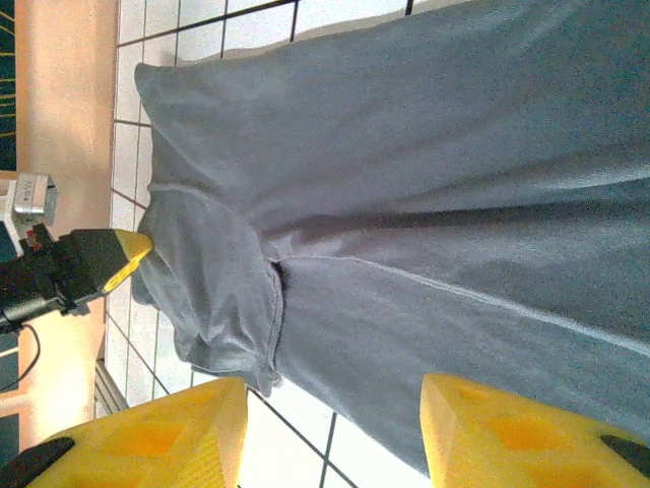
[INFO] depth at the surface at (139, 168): 508mm.
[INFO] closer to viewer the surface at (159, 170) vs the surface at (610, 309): The surface at (610, 309).
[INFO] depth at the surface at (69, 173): 604mm.
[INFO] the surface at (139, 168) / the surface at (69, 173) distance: 180mm.
